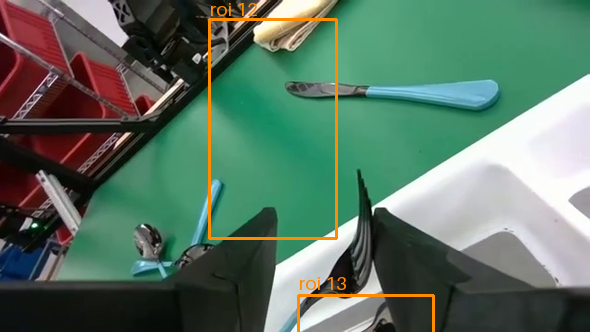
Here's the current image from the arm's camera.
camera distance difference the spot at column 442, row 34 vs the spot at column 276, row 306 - 4.5 centimeters
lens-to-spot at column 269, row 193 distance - 25.7 centimeters
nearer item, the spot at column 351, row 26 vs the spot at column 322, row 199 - The spot at column 322, row 199
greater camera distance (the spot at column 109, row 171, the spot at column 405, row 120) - The spot at column 109, row 171
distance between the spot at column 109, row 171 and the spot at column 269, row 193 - 48.8 centimeters
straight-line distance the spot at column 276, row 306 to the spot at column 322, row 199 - 7.8 centimeters
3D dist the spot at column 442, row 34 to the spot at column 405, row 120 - 7.8 centimeters
